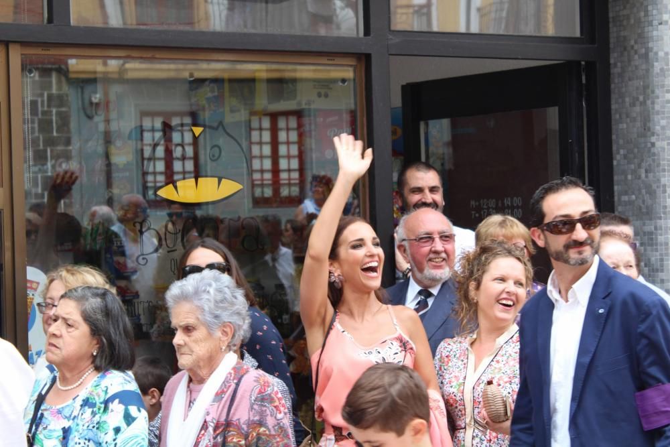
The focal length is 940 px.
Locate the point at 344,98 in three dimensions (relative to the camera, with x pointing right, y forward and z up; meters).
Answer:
(0.06, 5.74, 0.76)

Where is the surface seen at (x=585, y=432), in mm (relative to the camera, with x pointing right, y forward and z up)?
(858, 3230, -716)

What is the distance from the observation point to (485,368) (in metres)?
3.95

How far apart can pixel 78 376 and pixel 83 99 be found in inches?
92.8

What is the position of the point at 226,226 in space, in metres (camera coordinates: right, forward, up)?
(-0.68, 5.87, -0.02)

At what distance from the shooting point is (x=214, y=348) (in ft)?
11.9

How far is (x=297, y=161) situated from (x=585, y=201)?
2.91m

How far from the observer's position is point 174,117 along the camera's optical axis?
577 centimetres

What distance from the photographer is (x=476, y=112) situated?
7.16 m

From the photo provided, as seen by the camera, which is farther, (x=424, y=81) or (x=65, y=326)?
(x=424, y=81)

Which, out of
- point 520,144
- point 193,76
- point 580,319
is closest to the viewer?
point 580,319

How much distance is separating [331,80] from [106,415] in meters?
2.88

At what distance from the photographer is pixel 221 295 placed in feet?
12.1

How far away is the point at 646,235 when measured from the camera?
6.16 metres

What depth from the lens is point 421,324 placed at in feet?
13.2

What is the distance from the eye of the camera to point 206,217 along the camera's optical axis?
5797 mm

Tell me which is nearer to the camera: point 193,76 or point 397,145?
point 193,76

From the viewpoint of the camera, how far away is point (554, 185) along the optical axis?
3.58 metres

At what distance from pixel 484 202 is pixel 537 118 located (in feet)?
2.79

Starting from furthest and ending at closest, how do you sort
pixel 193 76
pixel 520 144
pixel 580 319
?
pixel 520 144, pixel 193 76, pixel 580 319

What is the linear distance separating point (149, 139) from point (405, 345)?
255 centimetres

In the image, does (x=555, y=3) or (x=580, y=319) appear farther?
(x=555, y=3)

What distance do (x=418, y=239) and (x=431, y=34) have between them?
1.49 metres
